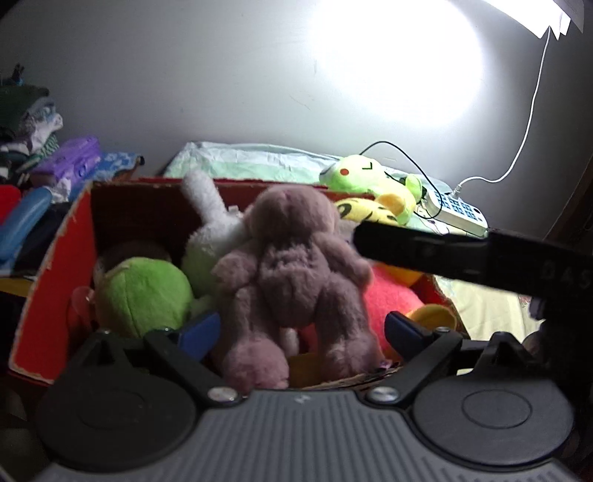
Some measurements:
**Find out if the mauve plush bear at (293, 267) is farther than 40 cm from the camera**
No.

**is the lime green plush at (367, 178) behind the white power strip at (456, 215) depth-wise**
No.

**What depth would a depth sensor at the camera report for the white plush at (211, 230)?**
20.1 cm.

**Give me the range from the camera to point (492, 46).**
49.2 cm.

**does point (412, 331) exceed 20 cm in distance from the camera**
No.

**How far back from the lens is point (359, 289)?**
17.3 cm.

**From this vantage point, how far off is point (514, 318)?**
39.0 cm.

**Camera distance of point (116, 215)?**
22.0 cm.

